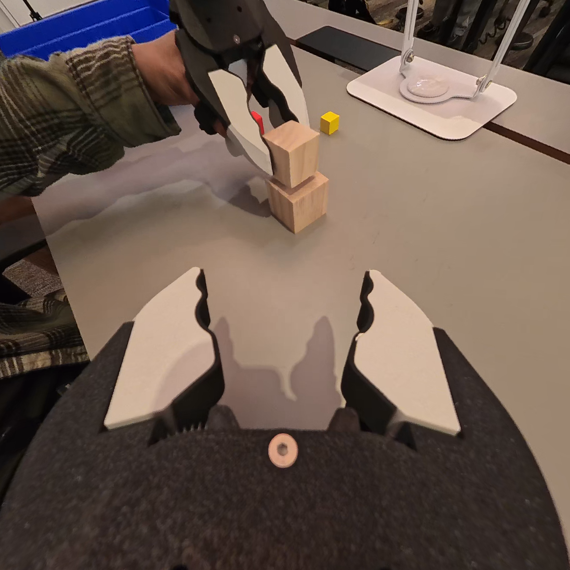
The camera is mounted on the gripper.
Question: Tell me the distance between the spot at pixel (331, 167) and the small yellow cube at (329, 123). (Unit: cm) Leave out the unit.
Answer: 7.6

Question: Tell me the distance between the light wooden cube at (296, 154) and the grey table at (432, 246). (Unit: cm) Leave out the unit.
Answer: 17.8

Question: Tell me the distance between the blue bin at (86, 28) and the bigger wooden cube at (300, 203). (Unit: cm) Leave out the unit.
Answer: 59.7

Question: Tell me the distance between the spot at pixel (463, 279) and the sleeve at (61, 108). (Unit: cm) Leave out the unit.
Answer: 43.4

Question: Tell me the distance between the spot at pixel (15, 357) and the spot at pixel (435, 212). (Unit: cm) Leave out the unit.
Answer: 51.5

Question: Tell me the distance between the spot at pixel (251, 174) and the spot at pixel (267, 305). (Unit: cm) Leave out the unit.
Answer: 20.7

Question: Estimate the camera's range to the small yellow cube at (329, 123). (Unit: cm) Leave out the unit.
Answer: 35.5

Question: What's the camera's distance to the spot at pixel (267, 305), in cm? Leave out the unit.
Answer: 25.3

